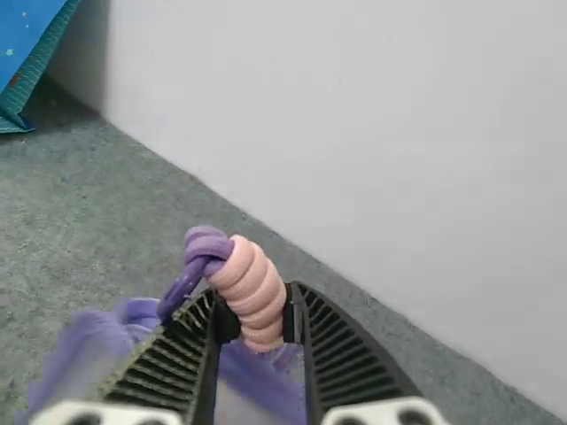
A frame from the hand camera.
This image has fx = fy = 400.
[INFO] distance camera to the point at [221, 53]: 44.7 cm
[INFO] the point at [89, 204] → the point at [221, 53] length: 22.8 cm
[INFO] the point at [89, 204]/the point at [351, 32] farther from lens: The point at [89, 204]
[INFO] the point at [365, 102] camera depth: 39.7 cm
